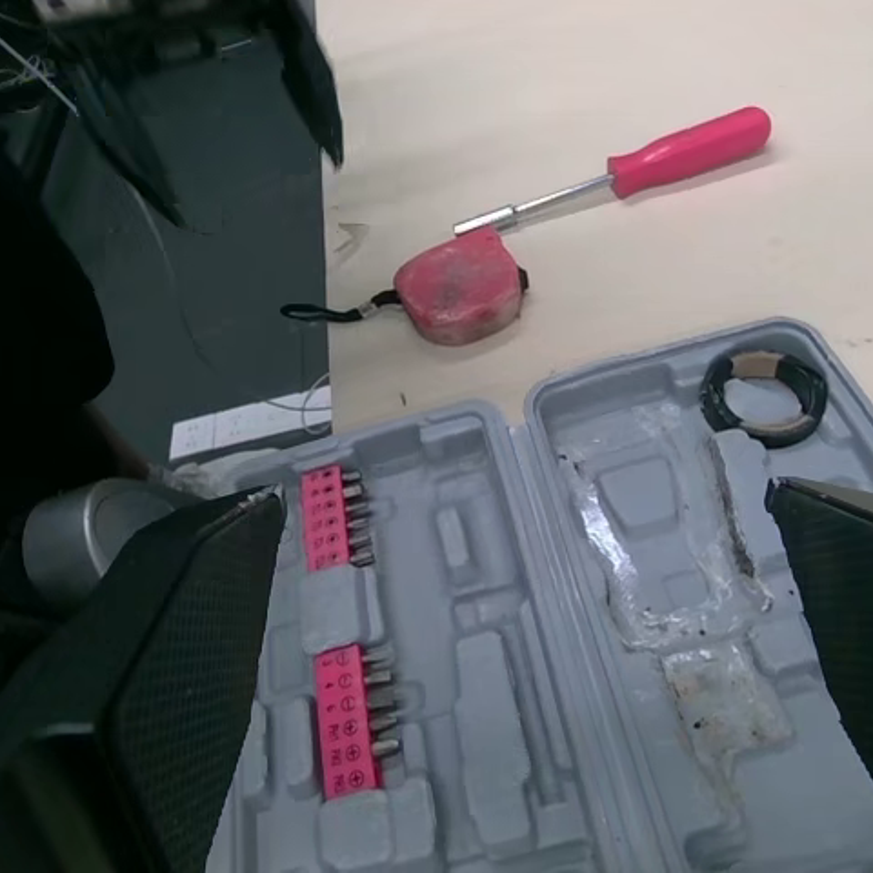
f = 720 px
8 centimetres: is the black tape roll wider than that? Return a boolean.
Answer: false
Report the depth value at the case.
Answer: around 23.8 centimetres
